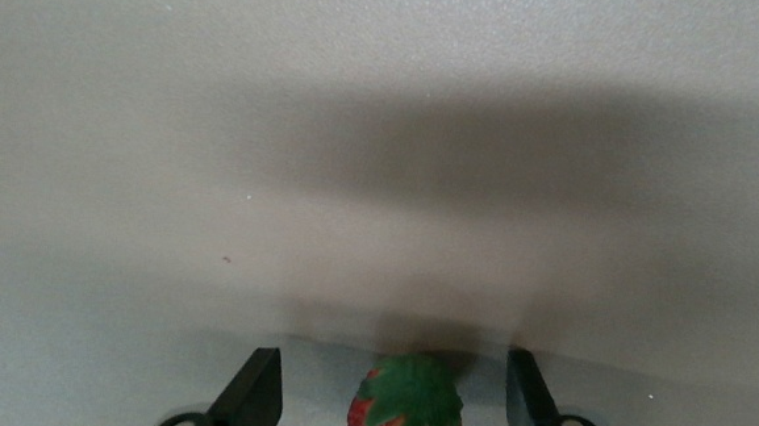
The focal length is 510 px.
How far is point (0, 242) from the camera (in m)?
0.162
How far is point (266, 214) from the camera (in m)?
0.146
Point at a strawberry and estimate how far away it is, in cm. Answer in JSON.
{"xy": [404, 414], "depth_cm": 12.5}
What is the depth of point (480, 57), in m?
0.125
